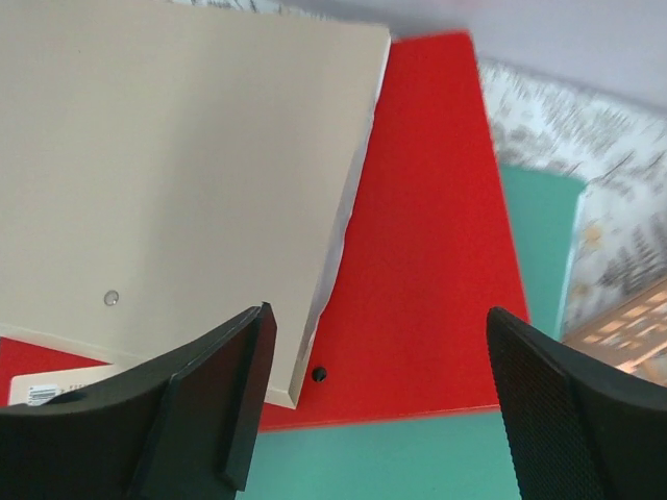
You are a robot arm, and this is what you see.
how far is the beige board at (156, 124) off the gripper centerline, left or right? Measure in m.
0.136 left

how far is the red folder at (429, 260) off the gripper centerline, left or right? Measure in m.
0.026 right

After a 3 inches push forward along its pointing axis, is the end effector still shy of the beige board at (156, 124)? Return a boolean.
True

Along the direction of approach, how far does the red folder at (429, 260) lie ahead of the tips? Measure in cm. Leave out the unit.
7.0

